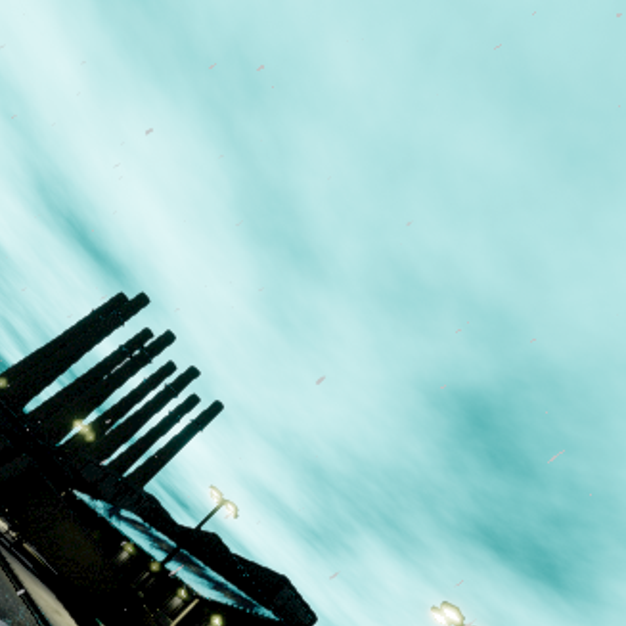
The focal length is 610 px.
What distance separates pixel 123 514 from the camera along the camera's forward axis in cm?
5132

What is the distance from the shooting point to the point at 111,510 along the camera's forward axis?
165ft

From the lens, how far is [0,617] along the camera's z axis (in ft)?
61.5

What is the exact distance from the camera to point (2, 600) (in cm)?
2160

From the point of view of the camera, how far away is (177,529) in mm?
49508
